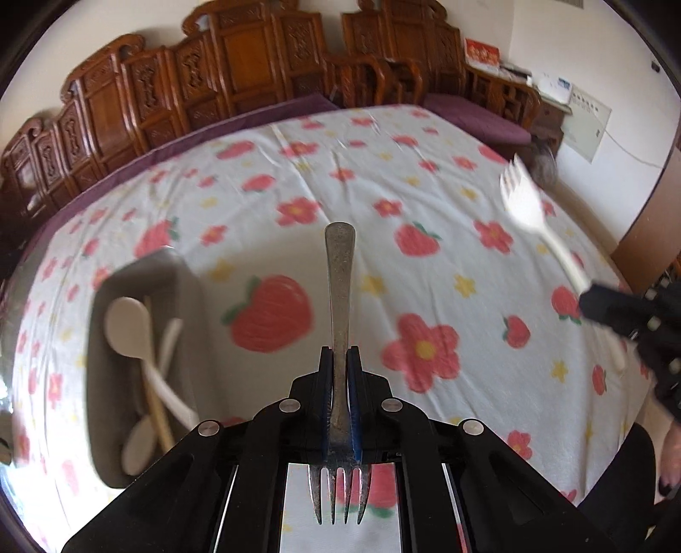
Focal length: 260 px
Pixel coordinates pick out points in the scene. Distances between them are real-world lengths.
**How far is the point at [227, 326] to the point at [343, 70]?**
98.8 centimetres

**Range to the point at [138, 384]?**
18.5 centimetres

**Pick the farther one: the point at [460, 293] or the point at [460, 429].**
the point at [460, 293]

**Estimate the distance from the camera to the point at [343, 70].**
71.8 centimetres

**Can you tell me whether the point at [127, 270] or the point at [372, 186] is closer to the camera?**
the point at [127, 270]

